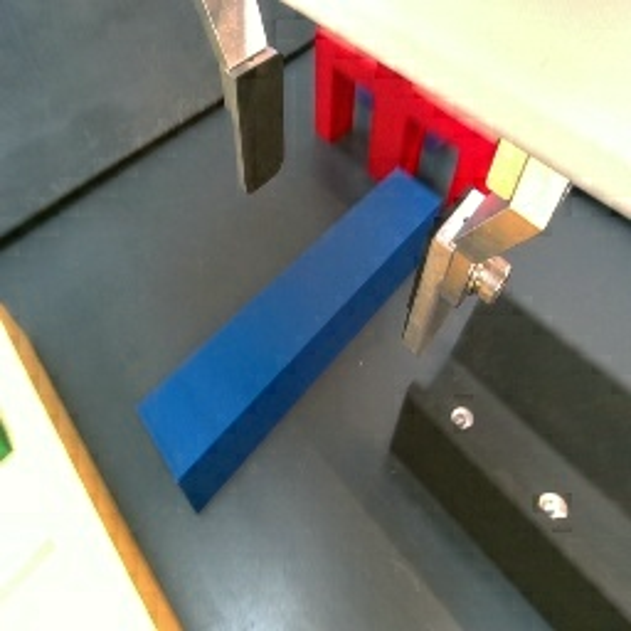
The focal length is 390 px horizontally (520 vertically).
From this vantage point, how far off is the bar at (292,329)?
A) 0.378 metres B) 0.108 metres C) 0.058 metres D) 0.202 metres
D)
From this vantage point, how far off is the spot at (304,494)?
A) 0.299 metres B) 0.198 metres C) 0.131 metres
B)
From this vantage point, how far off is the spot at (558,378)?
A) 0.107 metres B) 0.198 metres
B)
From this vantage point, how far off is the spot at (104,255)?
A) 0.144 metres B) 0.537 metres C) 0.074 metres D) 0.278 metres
D)
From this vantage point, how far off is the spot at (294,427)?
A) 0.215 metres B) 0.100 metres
A)
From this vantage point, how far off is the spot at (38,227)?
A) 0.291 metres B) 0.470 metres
A)
